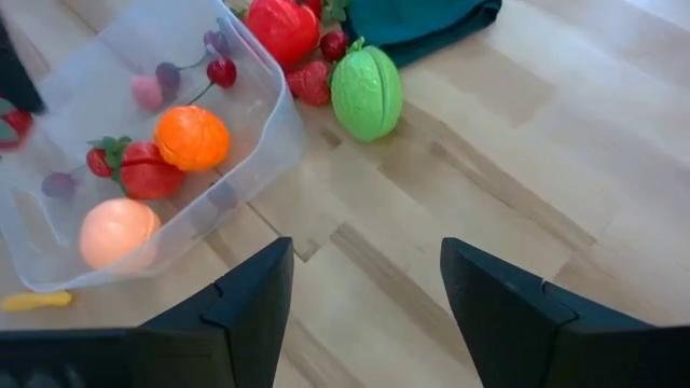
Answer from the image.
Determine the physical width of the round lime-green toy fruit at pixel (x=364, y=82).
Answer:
58 mm
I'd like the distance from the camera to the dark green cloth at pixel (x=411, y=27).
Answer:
274 mm
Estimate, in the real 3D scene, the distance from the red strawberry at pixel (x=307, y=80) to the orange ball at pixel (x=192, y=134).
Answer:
93 mm
